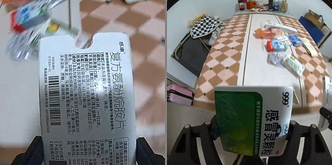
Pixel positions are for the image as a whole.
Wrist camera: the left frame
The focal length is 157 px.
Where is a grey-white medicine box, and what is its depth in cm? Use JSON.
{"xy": [88, 109], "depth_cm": 9.6}
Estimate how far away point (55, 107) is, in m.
0.096
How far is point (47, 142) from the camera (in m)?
0.096
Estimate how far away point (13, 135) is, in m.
0.237
